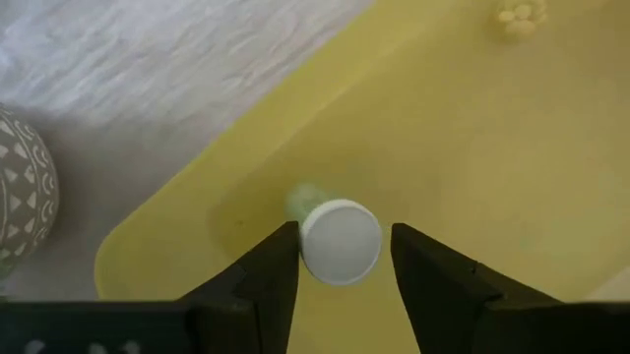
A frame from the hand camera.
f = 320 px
Relative to the camera, the white-capped bottle at <339, 241> sits at a depth of 10.0 centimetres.
Between the point at <320, 324> and the point at <472, 274>, the greater distance from the camera belongs to the point at <320, 324>.
From where the picture was taken, the point at <488, 80> is about 15.4 centimetres away.
The point at <586, 158> is at a depth of 16.2 centimetres.
The point at <456, 158> lies at roughly 15.9 centimetres from the camera.
